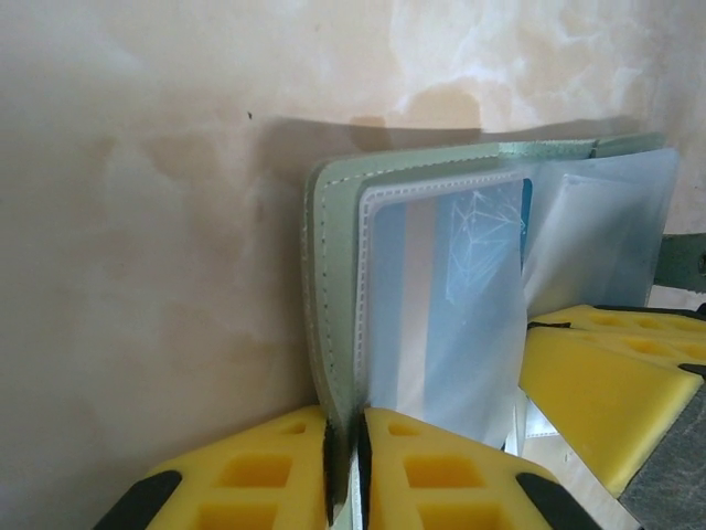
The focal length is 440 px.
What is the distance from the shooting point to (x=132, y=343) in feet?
0.22

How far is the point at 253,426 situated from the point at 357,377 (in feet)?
0.07

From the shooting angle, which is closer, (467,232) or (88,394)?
(88,394)

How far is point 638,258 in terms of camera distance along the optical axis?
0.16 m

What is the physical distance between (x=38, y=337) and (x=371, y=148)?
6.3 centimetres

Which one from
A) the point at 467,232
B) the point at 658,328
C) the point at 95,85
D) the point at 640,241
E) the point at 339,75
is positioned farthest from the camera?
the point at 640,241

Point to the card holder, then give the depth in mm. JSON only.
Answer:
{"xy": [329, 287], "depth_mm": 82}

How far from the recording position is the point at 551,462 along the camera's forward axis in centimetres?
19.0

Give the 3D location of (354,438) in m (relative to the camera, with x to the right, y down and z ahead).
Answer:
(0.002, 0.036, 0.092)

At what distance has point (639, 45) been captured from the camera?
0.14m

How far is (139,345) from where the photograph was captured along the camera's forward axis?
0.220 feet

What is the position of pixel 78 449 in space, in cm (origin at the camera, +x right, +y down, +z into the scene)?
(-4.1, 2.8, 6.5)

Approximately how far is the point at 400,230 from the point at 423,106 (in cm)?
2.7

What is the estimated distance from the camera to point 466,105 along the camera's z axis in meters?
0.10

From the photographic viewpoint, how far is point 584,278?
0.14m

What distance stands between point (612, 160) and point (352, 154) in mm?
101

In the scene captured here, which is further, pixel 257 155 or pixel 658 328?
pixel 658 328

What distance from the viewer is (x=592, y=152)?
0.460ft
